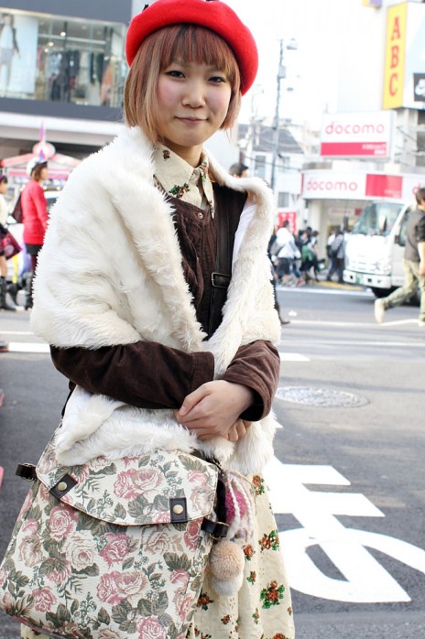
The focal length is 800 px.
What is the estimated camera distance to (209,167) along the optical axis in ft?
6.10

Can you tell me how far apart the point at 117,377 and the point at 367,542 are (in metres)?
2.64

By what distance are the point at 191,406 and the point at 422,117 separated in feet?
116

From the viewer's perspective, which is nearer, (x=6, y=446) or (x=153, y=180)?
(x=153, y=180)

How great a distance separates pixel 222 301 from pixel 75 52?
27493 millimetres

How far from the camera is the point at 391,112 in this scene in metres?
31.9

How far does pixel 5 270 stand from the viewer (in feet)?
34.9

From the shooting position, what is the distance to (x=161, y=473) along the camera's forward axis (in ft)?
5.14

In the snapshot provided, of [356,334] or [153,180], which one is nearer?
[153,180]

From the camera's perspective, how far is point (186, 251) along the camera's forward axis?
1.71 m

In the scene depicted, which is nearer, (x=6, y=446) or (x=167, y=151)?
(x=167, y=151)

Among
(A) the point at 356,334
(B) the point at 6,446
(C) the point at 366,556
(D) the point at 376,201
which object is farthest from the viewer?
(D) the point at 376,201

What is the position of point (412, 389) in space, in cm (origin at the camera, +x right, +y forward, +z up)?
(189, 759, -66)

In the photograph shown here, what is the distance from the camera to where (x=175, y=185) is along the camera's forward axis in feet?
5.69

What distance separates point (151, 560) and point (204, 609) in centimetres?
24

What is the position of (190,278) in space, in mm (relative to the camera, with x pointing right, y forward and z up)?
(-46, 1694, 87)

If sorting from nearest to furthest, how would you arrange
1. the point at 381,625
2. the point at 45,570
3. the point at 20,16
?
the point at 45,570 → the point at 381,625 → the point at 20,16

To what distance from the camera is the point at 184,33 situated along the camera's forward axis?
164 cm

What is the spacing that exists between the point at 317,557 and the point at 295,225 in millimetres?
21736

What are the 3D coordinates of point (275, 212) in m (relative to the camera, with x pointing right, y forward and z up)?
(0.16, 2.02, 0.27)

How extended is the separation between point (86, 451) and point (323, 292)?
742 inches

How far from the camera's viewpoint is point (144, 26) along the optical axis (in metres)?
1.67

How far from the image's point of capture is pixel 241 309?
1733 mm
